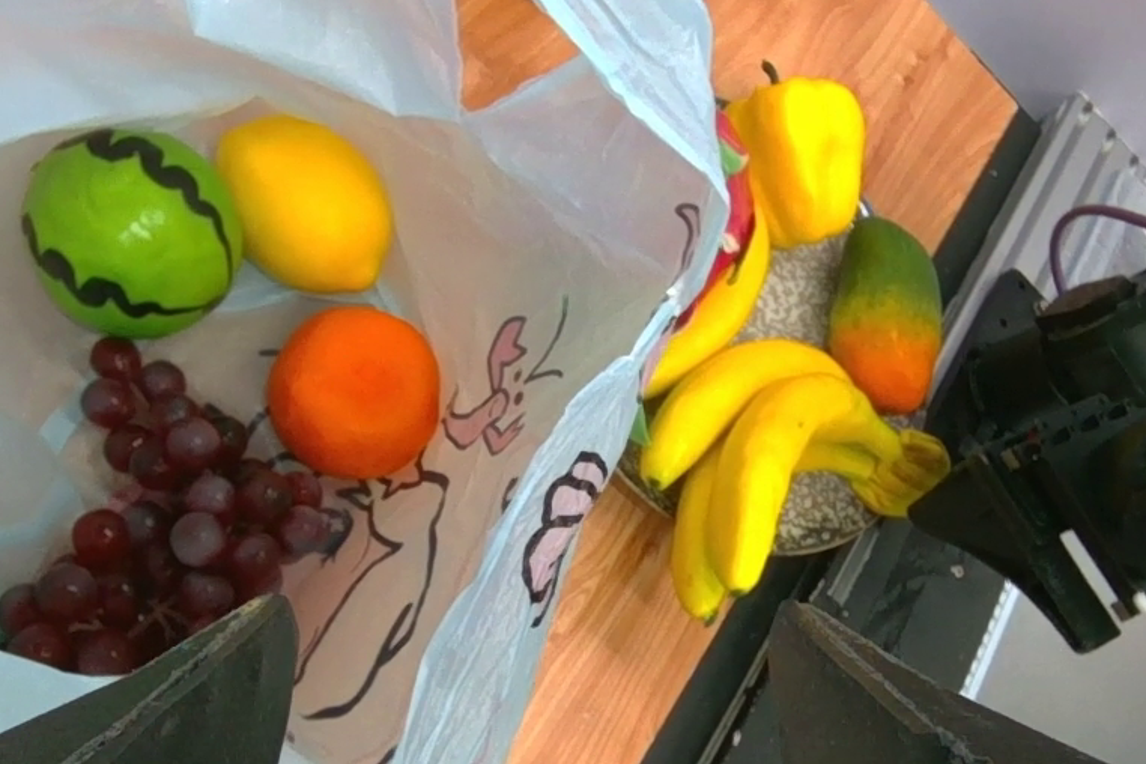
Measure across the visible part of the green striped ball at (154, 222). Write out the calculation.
True span ≈ 8.0 cm
Endpoints: (37, 269), (231, 192)
Apparent span = √((231 − 37)² + (269 − 192)²) = 209 px
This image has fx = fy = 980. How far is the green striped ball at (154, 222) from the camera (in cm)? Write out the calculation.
Distance from the camera = focal length × true span ÷ apparent span = 980 × 8.0 ÷ 209 = 37.5 cm
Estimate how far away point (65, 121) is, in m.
0.276
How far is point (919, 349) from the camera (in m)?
0.550
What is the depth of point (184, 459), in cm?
38.3
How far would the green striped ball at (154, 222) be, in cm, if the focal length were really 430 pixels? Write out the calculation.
Distance from the camera = focal length × true span ÷ apparent span = 430 × 8.0 ÷ 209 = 16.5 cm
